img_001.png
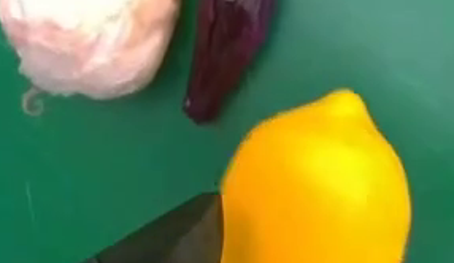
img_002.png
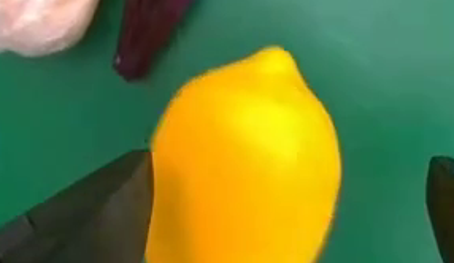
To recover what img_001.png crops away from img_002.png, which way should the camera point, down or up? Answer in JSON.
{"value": "down"}
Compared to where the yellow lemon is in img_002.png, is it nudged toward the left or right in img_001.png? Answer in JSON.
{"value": "right"}
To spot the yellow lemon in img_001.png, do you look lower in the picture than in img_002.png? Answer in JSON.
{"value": "yes"}
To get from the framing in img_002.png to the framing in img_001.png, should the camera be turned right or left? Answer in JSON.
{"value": "left"}
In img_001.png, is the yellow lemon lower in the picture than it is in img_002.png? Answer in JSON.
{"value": "yes"}
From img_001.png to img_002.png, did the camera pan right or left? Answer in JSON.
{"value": "right"}
